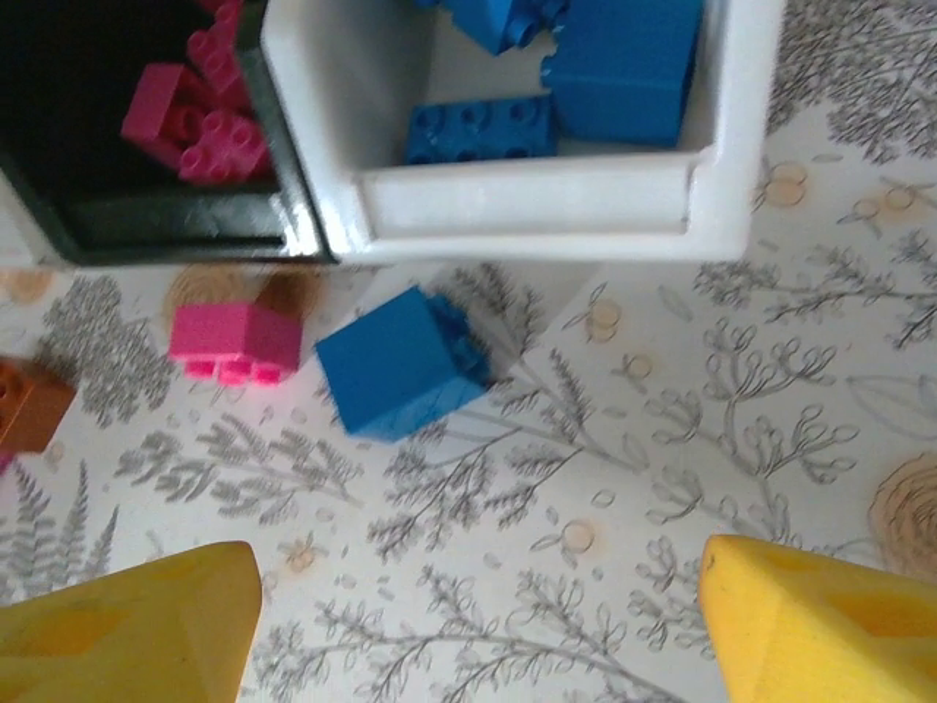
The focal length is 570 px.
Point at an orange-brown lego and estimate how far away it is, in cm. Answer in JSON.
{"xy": [34, 396], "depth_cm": 23.0}
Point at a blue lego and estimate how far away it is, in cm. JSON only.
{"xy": [404, 365], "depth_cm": 16.6}
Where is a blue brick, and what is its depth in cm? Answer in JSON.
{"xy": [620, 69], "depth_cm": 16.4}
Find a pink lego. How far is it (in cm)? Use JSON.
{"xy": [232, 343], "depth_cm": 18.6}
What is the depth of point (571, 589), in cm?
16.9
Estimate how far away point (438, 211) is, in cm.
16.5
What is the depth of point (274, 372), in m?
0.205
